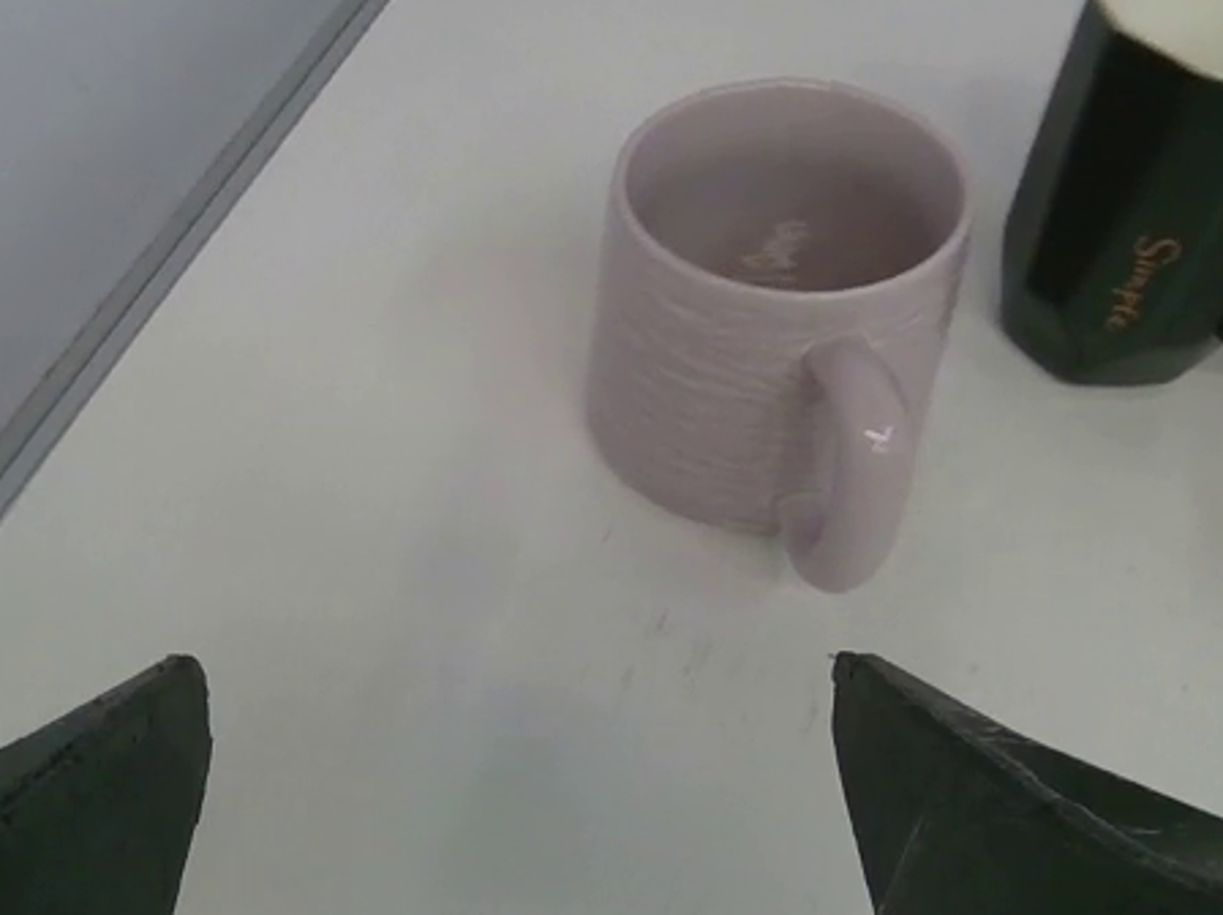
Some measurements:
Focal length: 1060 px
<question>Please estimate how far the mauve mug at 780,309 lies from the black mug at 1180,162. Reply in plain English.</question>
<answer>The distance from the mauve mug at 780,309 to the black mug at 1180,162 is 11.4 centimeters.</answer>
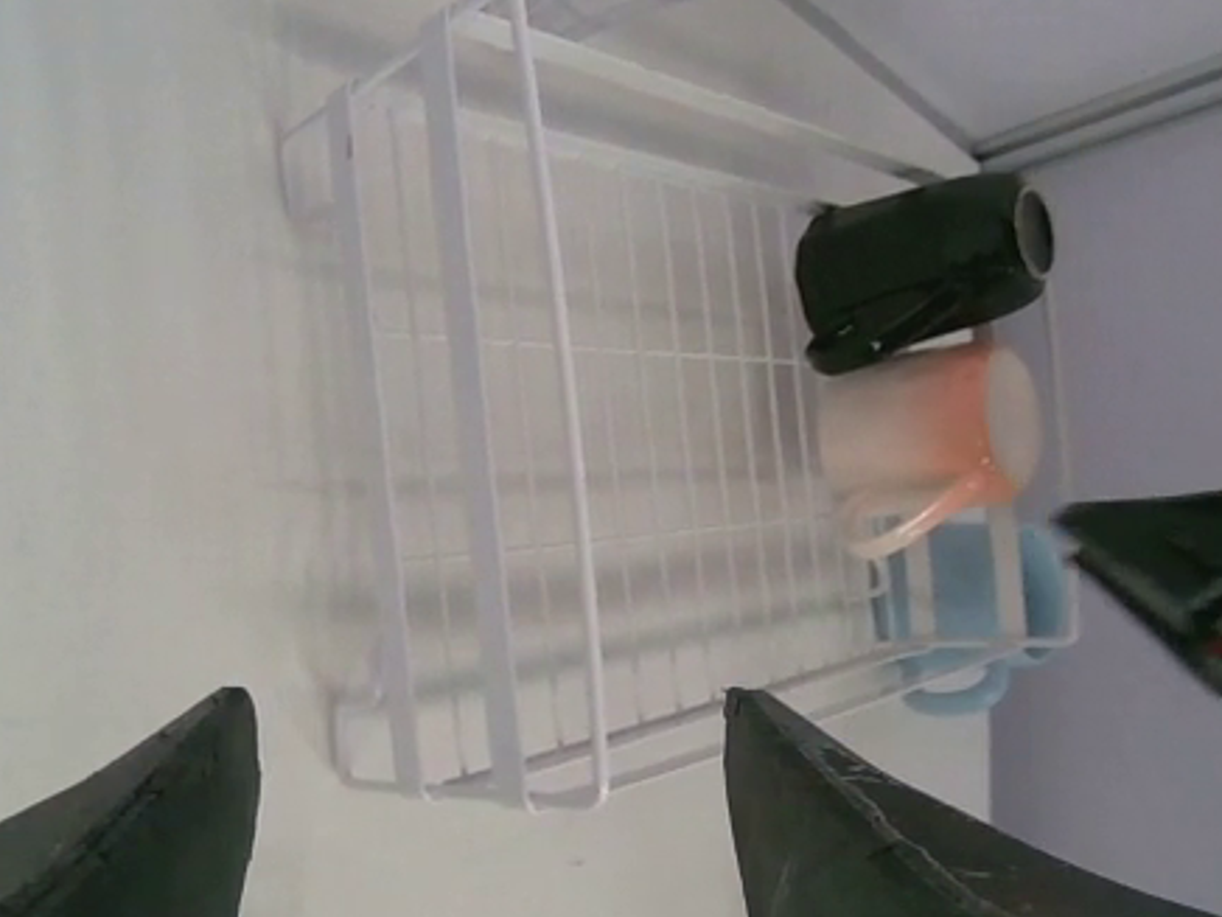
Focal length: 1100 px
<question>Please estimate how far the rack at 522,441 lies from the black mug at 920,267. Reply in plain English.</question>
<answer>The distance from the rack at 522,441 to the black mug at 920,267 is 22.5 centimeters.</answer>
